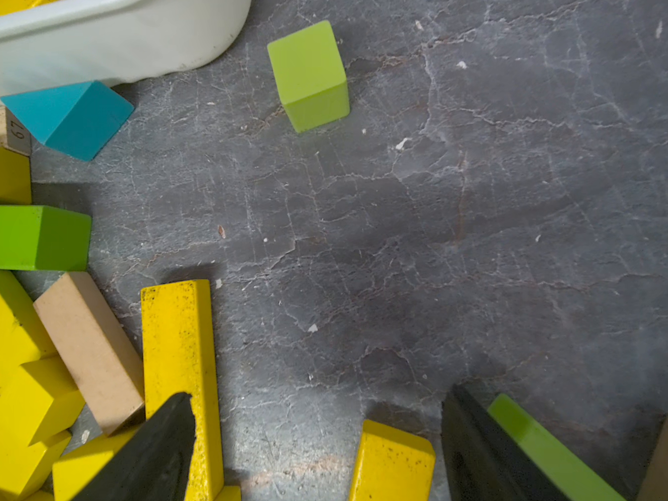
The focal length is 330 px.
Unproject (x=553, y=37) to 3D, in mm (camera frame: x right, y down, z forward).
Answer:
(107, -97, 164)

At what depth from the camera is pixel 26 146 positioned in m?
0.186

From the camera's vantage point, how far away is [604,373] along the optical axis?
5.99 inches

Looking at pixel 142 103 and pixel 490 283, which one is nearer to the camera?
pixel 490 283

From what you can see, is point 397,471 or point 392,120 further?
point 392,120

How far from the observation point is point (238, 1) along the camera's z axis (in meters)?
0.156

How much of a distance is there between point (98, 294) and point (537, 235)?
22.1 centimetres

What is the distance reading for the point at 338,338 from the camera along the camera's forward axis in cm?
16.3

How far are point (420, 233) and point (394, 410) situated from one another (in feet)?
0.253

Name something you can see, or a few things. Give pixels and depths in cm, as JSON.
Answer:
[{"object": "yellow bar", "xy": [389, 481], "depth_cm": 14.3}]

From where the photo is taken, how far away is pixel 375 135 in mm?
169

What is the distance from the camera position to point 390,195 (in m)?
0.166

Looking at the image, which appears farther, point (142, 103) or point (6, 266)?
point (142, 103)

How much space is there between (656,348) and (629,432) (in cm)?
3.4

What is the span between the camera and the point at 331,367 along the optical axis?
0.533ft

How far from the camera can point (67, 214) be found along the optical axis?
164 mm

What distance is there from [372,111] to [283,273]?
0.294 ft

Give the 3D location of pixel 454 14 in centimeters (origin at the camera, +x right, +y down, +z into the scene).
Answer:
(6.2, -11.4, 17.0)
